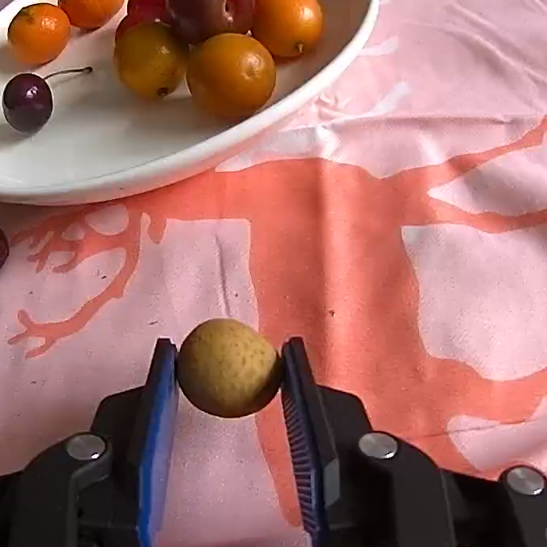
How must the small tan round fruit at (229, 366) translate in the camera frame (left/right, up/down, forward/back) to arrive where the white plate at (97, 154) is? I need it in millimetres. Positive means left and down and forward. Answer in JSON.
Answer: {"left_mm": 61, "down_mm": -65, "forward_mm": 108}
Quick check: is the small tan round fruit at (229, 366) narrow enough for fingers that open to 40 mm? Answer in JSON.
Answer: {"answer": true}
